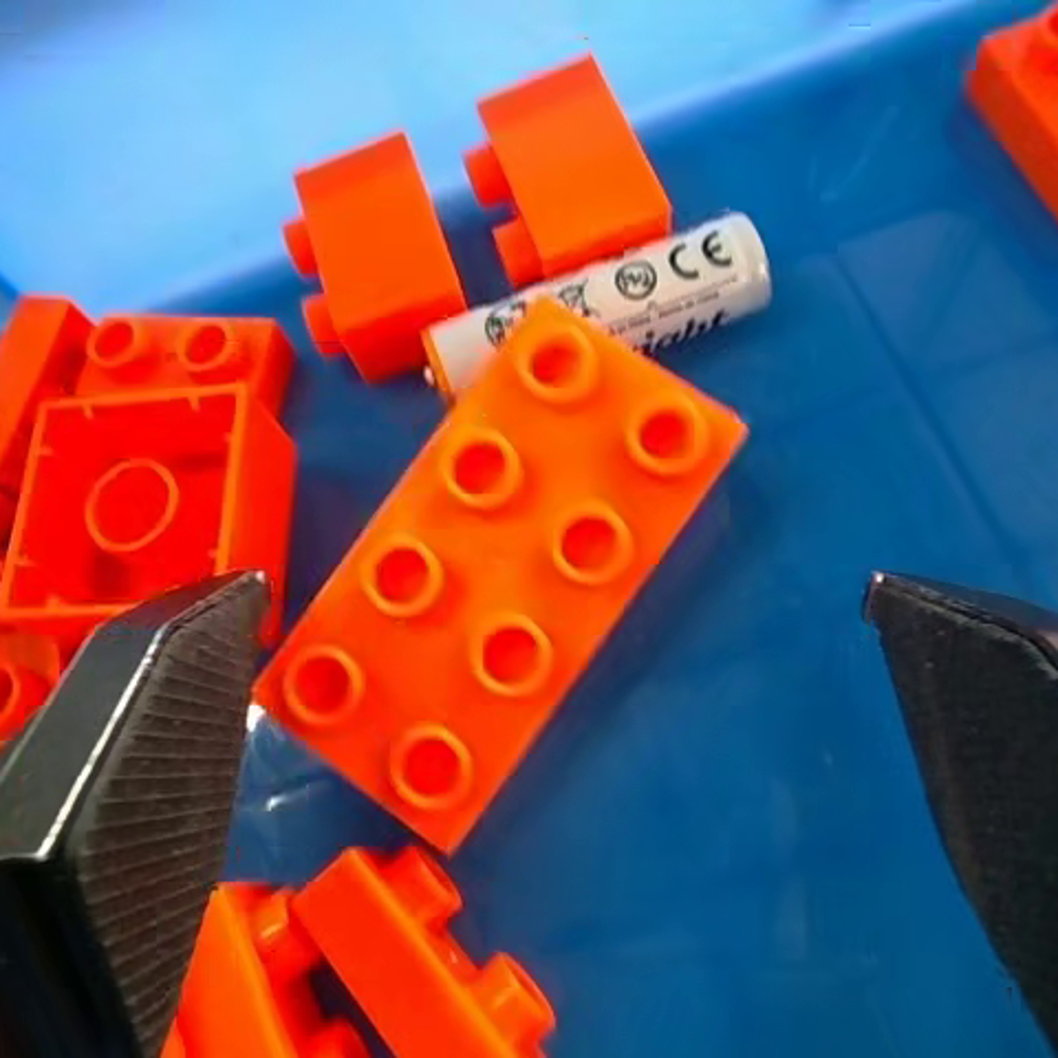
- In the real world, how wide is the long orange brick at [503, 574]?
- 3.1 cm
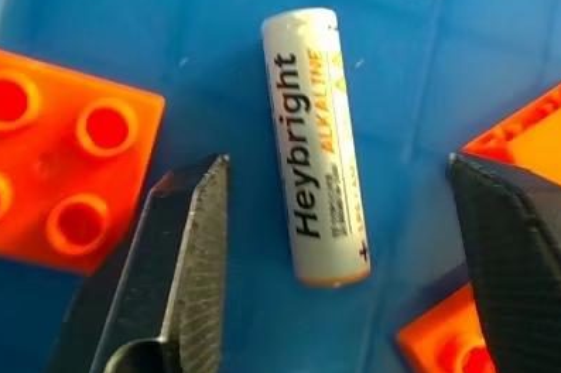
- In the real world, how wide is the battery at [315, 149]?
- 1.4 cm
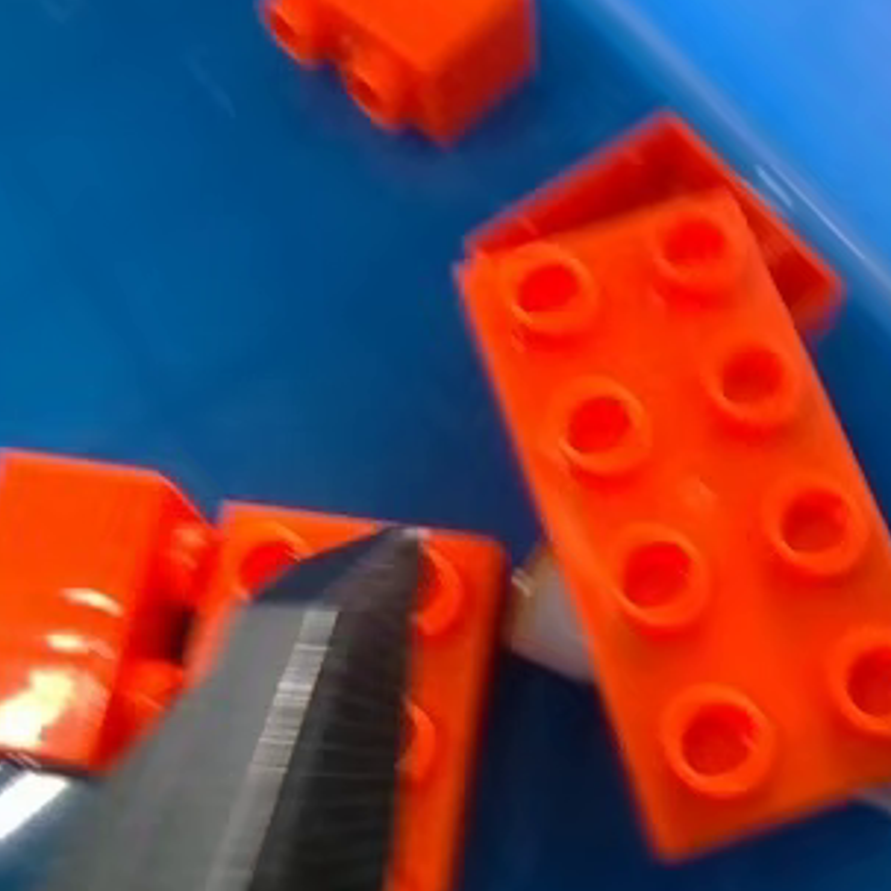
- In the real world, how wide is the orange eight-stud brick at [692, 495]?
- 3.0 cm
